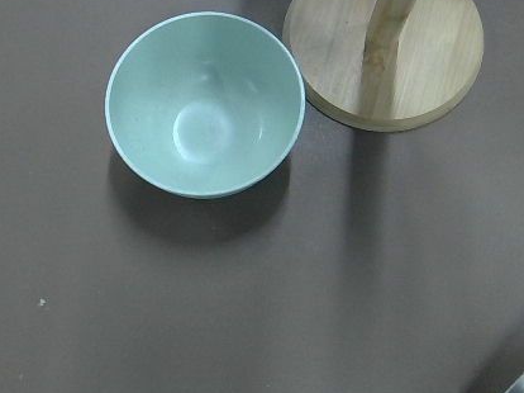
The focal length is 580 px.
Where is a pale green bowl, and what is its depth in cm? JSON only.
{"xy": [205, 95], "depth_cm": 43.6}
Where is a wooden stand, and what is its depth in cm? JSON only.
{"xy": [382, 29], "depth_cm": 41.6}
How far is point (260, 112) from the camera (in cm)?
42.3
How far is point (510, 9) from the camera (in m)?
0.454
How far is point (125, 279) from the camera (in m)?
0.418
